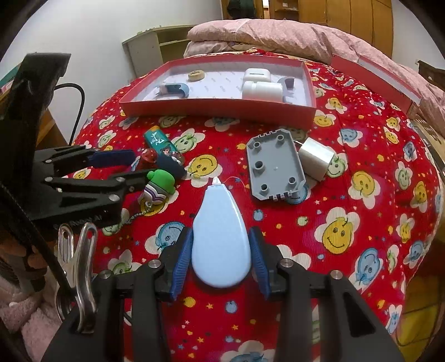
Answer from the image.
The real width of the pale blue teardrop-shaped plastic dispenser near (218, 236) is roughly 37 millimetres.
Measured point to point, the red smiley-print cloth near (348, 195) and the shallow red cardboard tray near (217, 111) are 164 millimetres apart.
